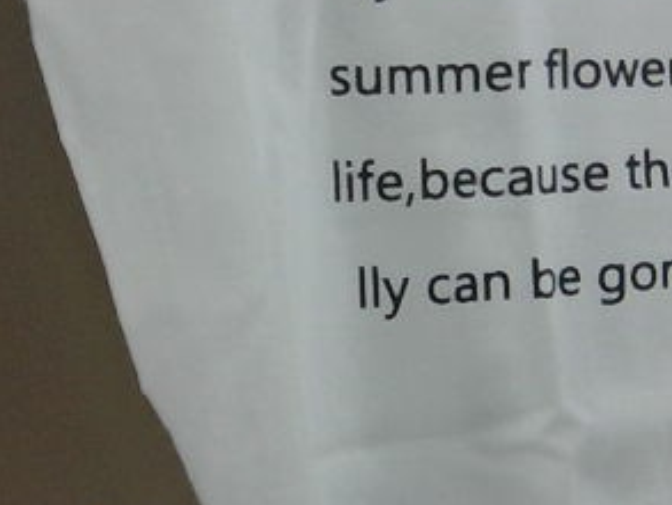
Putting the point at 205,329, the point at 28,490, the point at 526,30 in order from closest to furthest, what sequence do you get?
the point at 205,329 → the point at 28,490 → the point at 526,30

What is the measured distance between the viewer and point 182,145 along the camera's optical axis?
0.640 feet

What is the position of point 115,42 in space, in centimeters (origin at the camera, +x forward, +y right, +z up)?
(19.4, -4.1, 3.9)

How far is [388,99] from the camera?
22.5 centimetres

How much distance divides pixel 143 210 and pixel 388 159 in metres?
0.06

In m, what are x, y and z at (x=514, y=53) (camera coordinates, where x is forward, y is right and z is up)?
(0.231, 0.038, 0.043)

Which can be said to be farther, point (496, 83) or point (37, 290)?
point (496, 83)

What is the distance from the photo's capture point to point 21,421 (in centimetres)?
21.0

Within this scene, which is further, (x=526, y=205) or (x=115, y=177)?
(x=526, y=205)

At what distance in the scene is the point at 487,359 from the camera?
0.23 m

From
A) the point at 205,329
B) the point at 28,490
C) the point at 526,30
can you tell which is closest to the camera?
the point at 205,329

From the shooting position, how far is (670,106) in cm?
24.1

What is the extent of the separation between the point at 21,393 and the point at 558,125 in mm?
126

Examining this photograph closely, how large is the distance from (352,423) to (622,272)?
68 mm

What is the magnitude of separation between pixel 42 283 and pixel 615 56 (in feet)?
0.43

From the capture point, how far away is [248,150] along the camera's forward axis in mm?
200

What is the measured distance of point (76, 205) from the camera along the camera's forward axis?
21.2cm

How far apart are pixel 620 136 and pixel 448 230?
4.4 centimetres

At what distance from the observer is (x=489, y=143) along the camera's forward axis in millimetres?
231

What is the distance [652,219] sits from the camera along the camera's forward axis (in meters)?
0.24

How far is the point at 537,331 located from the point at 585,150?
1.60 inches

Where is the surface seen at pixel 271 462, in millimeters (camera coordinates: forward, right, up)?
(188, -11, -37)
